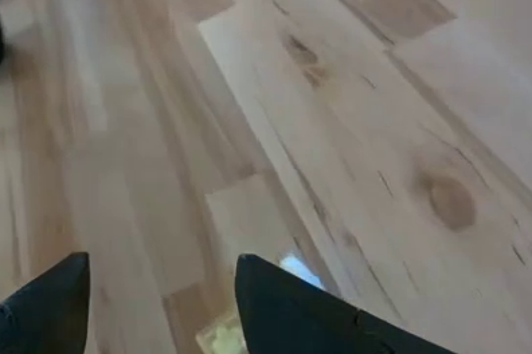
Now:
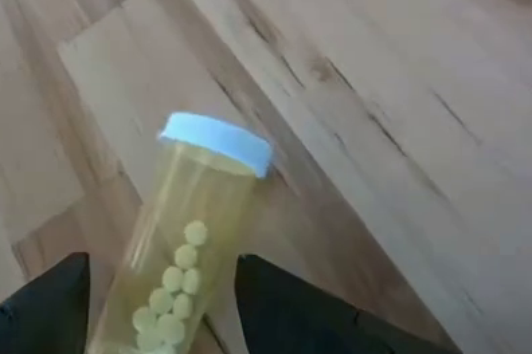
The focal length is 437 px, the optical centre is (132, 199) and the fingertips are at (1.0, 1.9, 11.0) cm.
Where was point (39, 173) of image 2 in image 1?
[182, 262]
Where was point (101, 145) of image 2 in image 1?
[222, 253]
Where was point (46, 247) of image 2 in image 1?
[181, 304]
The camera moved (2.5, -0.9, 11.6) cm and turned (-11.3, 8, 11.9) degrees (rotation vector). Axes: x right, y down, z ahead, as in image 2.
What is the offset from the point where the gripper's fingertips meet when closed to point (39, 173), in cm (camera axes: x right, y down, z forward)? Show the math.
Same point in image 1: (182, 262)
Lens distortion: small
Corrected for the turn = (182, 262) rotated by (11.3, -8, -11.9) degrees = (124, 171)
Shift in x = 124 - 39 = 85 px
Pixels from centre = 124 - 132 = -8 px
Depth = (focal length * move right - pixels from centre * move ahead) / shift = (437 * 2.5 - (-8) * 11.6) / 85 = (1092.5 - (-92.8)) / 85 = 1185.3 / 85 = 13.9 cm
Right of the camera = (x - centre x) * depth / focal length = (39 - 132) * 13.9 / 437 = -3.0 cm
Down from the camera = (y - centre y) * depth / focal length = (173 - 199) * 13.9 / 437 = -0.8 cm
From the fingertips = (right, down, depth) - fingertips = (-3.0, -0.8, 13.9) - (1.0, 1.9, 11.0) = (-4.0, -2.7, 2.9) cm
Would the fingertips close on that exact spot? no
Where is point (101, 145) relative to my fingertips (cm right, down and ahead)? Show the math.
Same point in image 1: (222, 253)
Lens distortion: small
Corrected for the turn = (222, 253) rotated by (11.3, -8, -11.9) degrees = (160, 154)
Shift in x = 160 - 101 = 59 px
Pixels from centre = 160 - 132 = 28 px
Depth = (focal length * move right - pixels from centre * move ahead) / shift = (437 * 2.5 - 28 * 11.6) / 59 = (1092.5 - 324.8) / 59 = 767.7 / 59 = 13.0 cm
Right of the camera = (x - centre x) * depth / focal length = (101 - 132) * 13.0 / 437 = -0.9 cm
Down from the camera = (y - centre y) * depth / focal length = (145 - 199) * 13.0 / 437 = -1.6 cm
From the fingertips = (right, down, depth) - fingertips = (-0.9, -1.6, 13.0) - (1.0, 1.9, 11.0) = (-1.9, -3.5, 2.0) cm
Would the fingertips close on that exact spot? no
